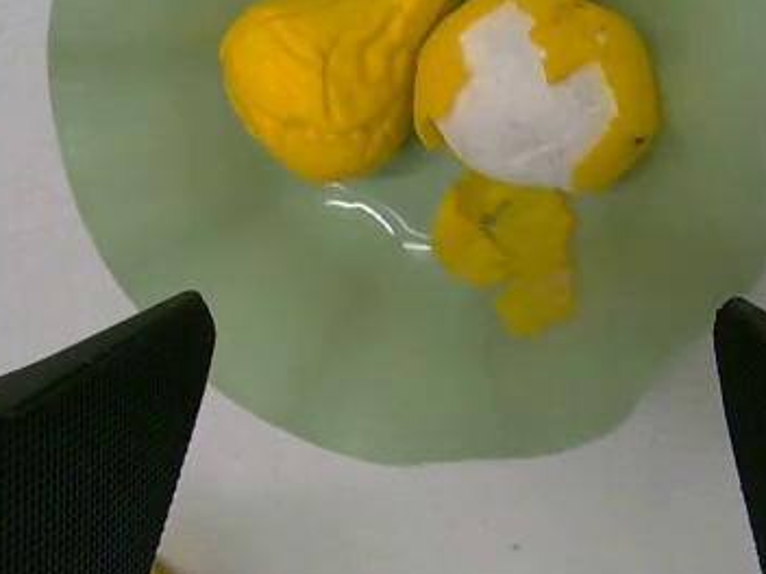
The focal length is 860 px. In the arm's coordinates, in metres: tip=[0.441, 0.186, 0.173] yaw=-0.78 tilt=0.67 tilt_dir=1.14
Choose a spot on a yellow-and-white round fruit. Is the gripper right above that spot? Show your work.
Yellow-and-white round fruit: pixel (529, 85)
Spot straight below the gripper: (570, 183)
Offset right in the picture: about -0.010 m
Offset up in the picture: about 0.029 m
Picture right, in the arm's axes = (cos(yaw), sin(yaw)) = (cos(-0.78), sin(-0.78)) = (0.711, -0.703)
Picture up, in the arm's axes = (-sin(yaw), cos(yaw)) = (0.703, 0.711)
Move = offset right * picture right + offset up * picture up = -0.010 * (0.711, -0.703) + 0.029 * (0.703, 0.711) = (0.013, 0.028) m
Target = tip + move = (0.441, 0.186) + (0.013, 0.028) = (0.454, 0.214) m
Length of the move = sqrt(0.013^2 + 0.028^2) = 0.031 m
Lined up (within 0.02 m)? 0.031 >= 0.02, so no
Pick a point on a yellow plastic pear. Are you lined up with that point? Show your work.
Yellow plastic pear: pixel (325, 75)
Spot straight below the gripper: (570, 183)
Offset right in the picture: about -0.069 m
Offset up in the picture: about 0.030 m
Picture right, in the arm's axes = (cos(yaw), sin(yaw)) = (cos(-0.78), sin(-0.78)) = (0.711, -0.703)
Picture up, in the arm's axes = (-sin(yaw), cos(yaw)) = (0.703, 0.711)
Move = offset right * picture right + offset up * picture up = -0.069 * (0.711, -0.703) + 0.030 * (0.703, 0.711) = (-0.028, 0.070) m
Target = tip + move = (0.441, 0.186) + (-0.028, 0.070) = (0.413, 0.256) m
Length of the move = sqrt((-0.028)^2 + 0.070^2) = 0.075 m
Lined up (within 0.02 m)? 0.075 >= 0.02, so no
